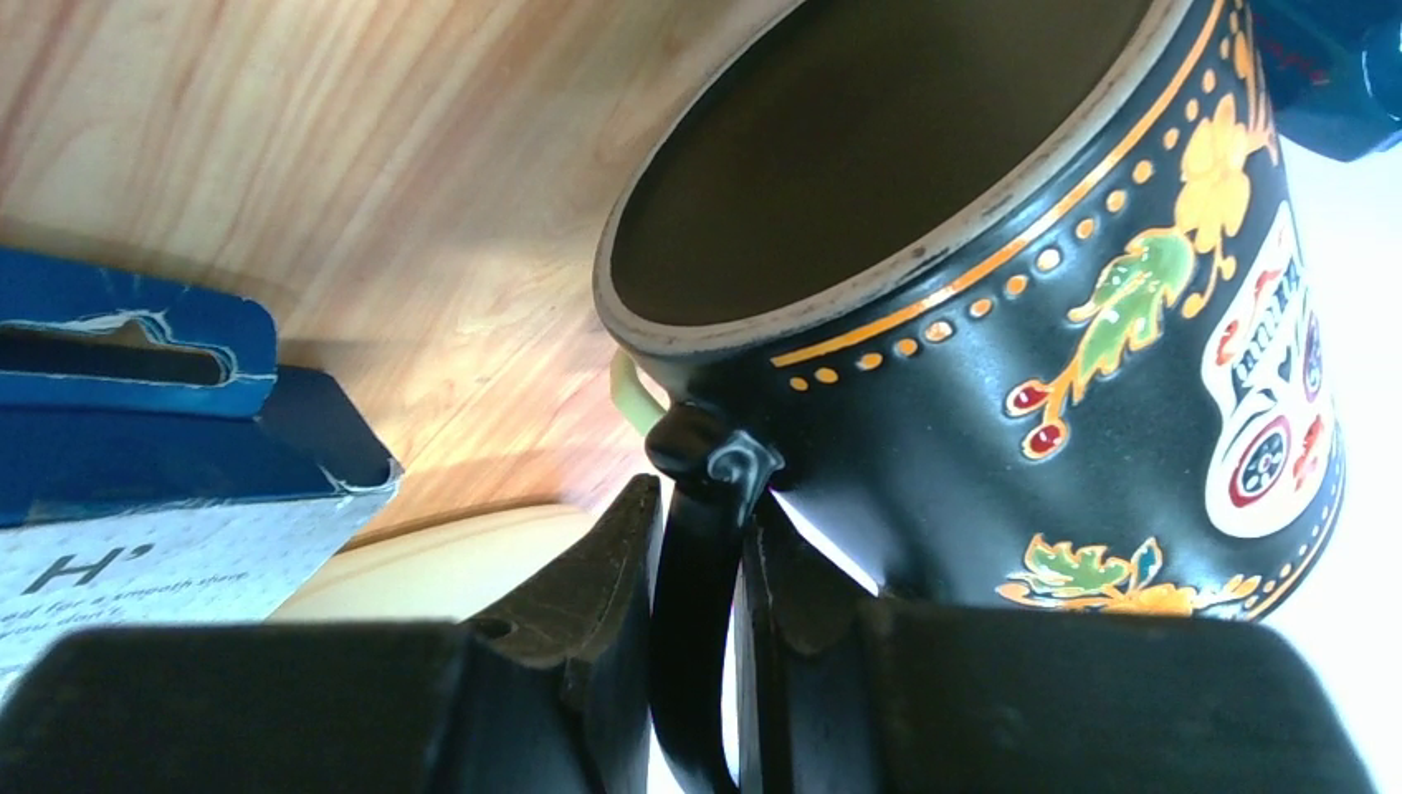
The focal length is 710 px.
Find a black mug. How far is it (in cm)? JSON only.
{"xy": [1014, 387], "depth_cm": 8.5}
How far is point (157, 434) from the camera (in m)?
0.108
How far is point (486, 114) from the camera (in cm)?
12.8
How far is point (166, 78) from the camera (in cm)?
8.8
